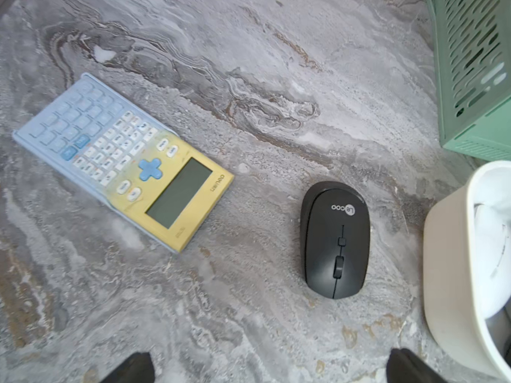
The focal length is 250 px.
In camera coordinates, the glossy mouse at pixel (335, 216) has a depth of 20.9 centimetres.
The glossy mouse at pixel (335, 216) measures 5.7 centimetres across.
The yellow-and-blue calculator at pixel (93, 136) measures 7.9 centimetres across.
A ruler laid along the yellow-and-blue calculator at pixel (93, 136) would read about 15.9 centimetres.
